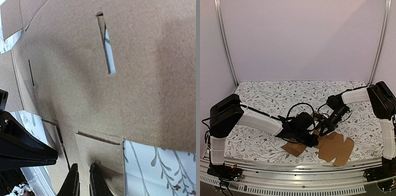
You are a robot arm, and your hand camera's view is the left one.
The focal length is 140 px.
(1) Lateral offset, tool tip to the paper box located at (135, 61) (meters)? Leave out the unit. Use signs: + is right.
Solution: 0.022
